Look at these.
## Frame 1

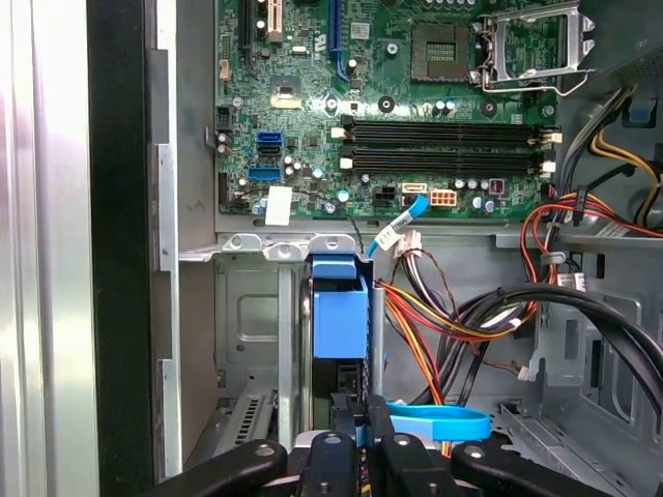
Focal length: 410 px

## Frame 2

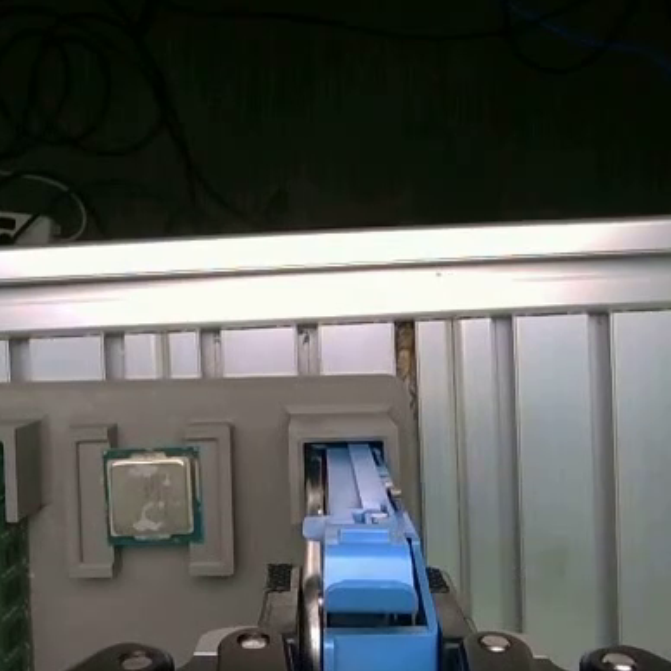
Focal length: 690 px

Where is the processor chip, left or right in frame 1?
Right

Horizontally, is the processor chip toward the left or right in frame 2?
Left

